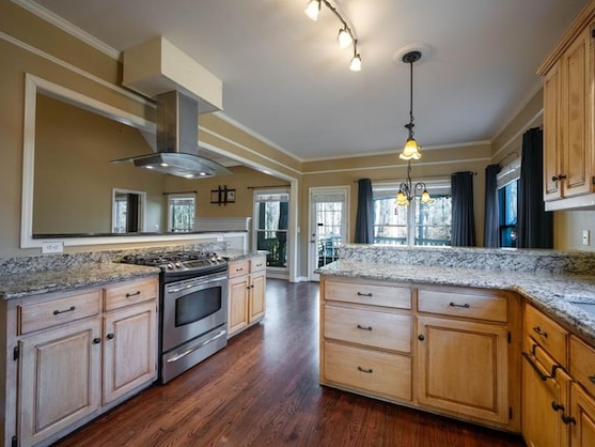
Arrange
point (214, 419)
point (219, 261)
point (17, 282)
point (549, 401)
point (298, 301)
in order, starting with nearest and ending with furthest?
point (549, 401), point (17, 282), point (214, 419), point (219, 261), point (298, 301)

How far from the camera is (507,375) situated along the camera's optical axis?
1656mm

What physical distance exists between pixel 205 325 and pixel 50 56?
2.39 meters

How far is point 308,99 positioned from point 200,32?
146cm

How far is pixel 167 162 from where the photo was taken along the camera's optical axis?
244 centimetres

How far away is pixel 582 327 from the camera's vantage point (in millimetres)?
1007

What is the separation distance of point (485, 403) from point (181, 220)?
6.88m

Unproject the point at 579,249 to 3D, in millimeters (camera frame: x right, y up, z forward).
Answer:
(2151, -201, 2146)

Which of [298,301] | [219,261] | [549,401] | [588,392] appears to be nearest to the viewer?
[588,392]

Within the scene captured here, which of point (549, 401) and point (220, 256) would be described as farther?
point (220, 256)

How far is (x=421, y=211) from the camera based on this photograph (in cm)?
538

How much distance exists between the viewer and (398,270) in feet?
6.94

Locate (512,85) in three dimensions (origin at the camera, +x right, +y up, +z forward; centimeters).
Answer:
(226, 146, 296)

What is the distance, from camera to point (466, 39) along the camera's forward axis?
2228 millimetres

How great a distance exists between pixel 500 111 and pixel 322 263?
4.01 metres

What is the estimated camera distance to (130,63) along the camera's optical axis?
2.34 meters

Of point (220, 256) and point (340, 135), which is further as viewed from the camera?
point (340, 135)

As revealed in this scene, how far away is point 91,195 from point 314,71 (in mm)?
4522

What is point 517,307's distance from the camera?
1.64 m

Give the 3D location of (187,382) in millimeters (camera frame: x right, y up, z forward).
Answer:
(-883, -1271, 2217)

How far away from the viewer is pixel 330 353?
211 centimetres

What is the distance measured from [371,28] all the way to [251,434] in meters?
2.90
